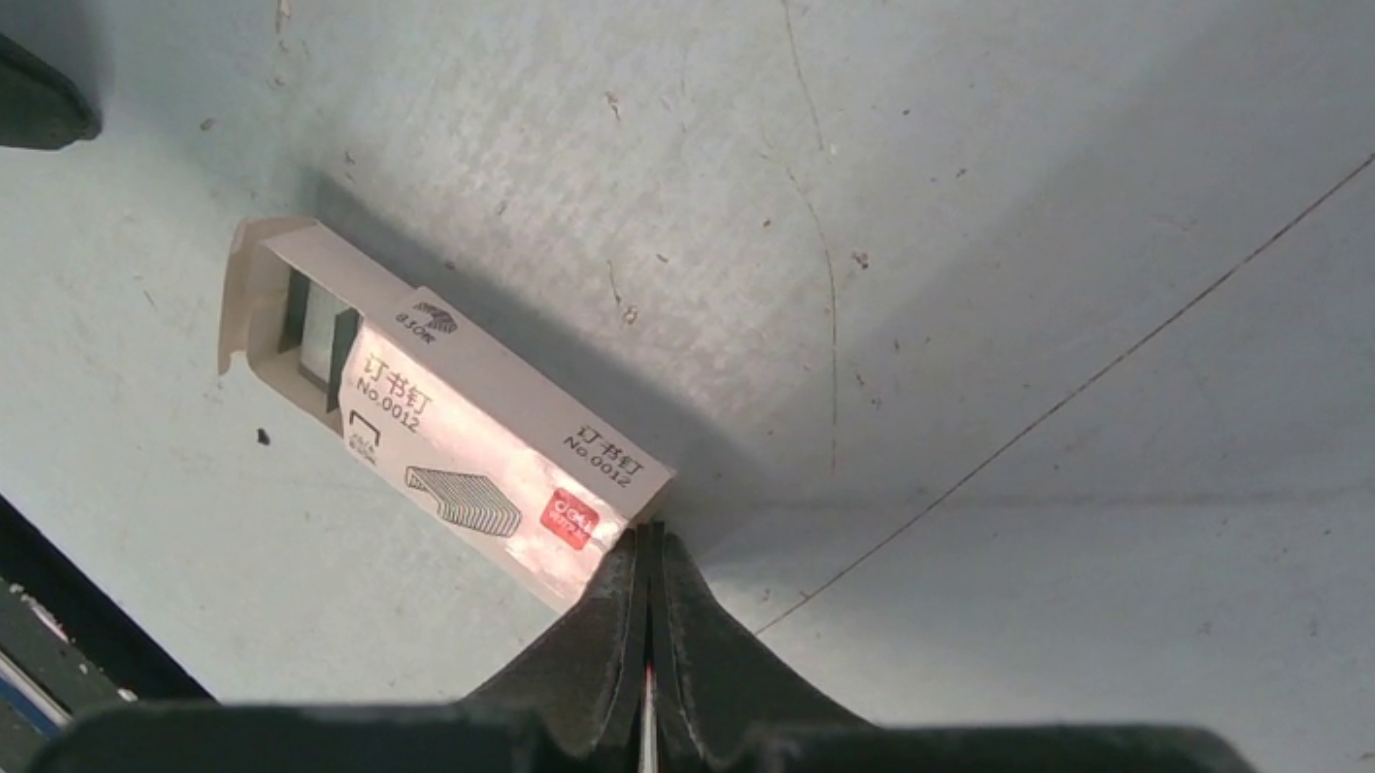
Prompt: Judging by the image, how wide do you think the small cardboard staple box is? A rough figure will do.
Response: The width of the small cardboard staple box is 3 cm.

